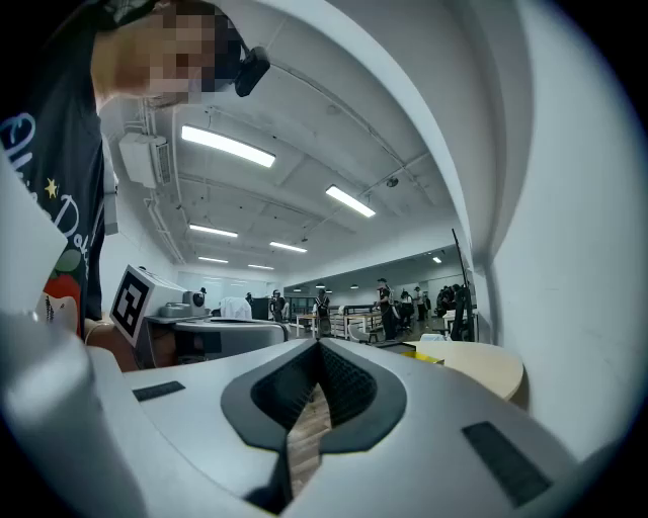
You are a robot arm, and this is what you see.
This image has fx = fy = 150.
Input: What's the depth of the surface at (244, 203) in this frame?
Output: 333.1 centimeters
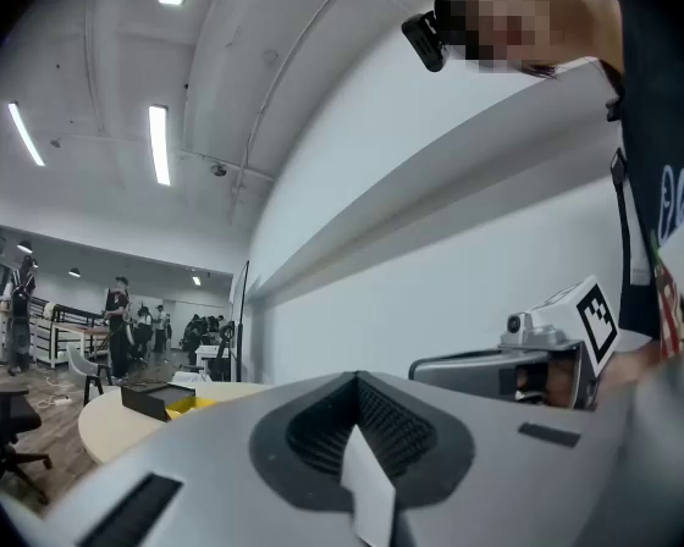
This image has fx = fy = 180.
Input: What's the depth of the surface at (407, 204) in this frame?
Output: 56.8 centimeters
